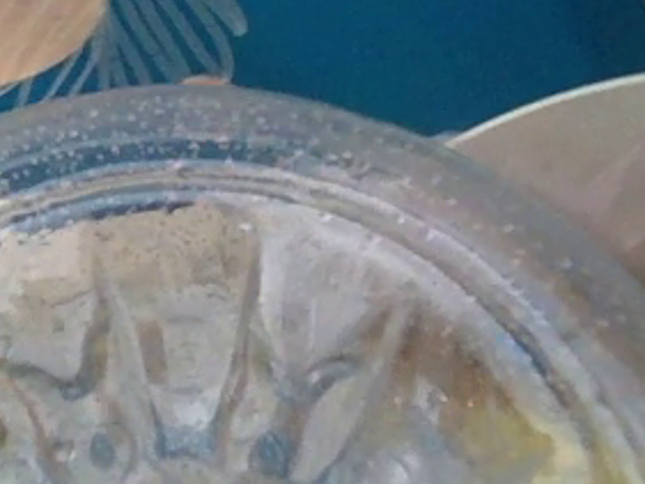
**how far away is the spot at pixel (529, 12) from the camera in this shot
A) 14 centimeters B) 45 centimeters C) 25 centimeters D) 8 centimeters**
B)

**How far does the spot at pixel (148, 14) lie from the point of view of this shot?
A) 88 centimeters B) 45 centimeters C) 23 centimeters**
B)

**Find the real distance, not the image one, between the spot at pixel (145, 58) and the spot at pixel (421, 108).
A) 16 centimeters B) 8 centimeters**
A)

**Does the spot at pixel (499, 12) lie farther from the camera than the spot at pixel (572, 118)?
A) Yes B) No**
A)

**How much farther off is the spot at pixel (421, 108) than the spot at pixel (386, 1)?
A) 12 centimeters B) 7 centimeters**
B)

